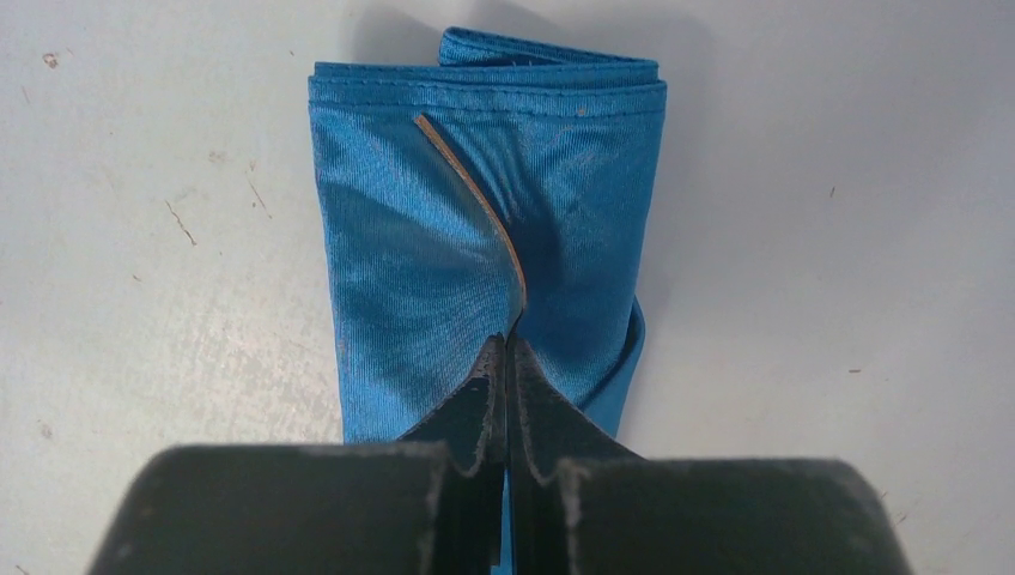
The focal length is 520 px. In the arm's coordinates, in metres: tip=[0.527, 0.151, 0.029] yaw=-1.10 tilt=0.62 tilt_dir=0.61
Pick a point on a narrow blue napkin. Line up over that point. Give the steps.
Narrow blue napkin: pixel (449, 258)
Going straight down, the gripper lands at: (511, 328)
Offset right in the picture: about -0.016 m
Offset up in the picture: about 0.025 m
Picture right, in the arm's axes = (cos(yaw), sin(yaw)) = (cos(-1.10), sin(-1.10)) = (0.454, -0.891)
Picture up, in the arm's axes = (-sin(yaw), cos(yaw)) = (0.891, 0.454)
Move = offset right * picture right + offset up * picture up = -0.016 * (0.454, -0.891) + 0.025 * (0.891, 0.454) = (0.015, 0.026) m
New position = tip + move = (0.527, 0.151) + (0.015, 0.026) = (0.542, 0.177) m
Distance to move = sqrt(0.015^2 + 0.026^2) = 0.030 m
Lined up before moving (within 0.02 m)? 0.030 >= 0.02, so no
